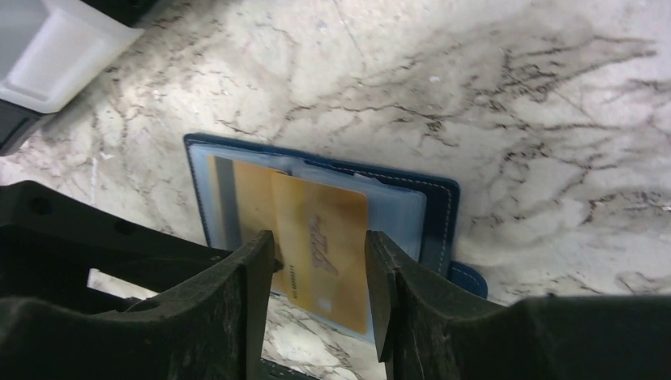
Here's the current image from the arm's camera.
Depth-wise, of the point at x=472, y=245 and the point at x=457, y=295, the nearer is the point at x=457, y=295.
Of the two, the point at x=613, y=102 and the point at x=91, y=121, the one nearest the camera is the point at x=613, y=102.
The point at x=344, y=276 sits 18.4 centimetres from the camera.
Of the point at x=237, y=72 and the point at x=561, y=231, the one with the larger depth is the point at x=237, y=72.
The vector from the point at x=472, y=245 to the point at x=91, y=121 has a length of 27.8 centimetres.
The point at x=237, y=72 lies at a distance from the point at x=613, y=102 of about 15.5 centimetres.
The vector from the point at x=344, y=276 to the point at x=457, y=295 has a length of 10.9 centimetres.
